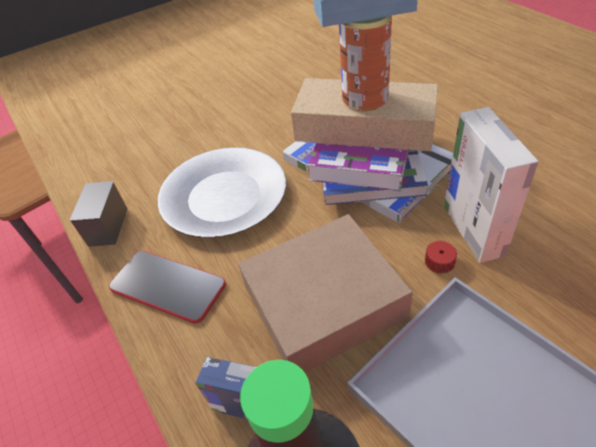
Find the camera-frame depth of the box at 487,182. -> 528 millimeters.
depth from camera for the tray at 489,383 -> 491 millimeters.
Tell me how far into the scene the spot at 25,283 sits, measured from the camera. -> 1810 millimeters.
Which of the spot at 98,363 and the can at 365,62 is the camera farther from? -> The spot at 98,363.
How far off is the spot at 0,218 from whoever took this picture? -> 1396 millimeters.
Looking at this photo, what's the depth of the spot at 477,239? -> 589 millimeters.
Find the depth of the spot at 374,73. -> 601 millimeters.
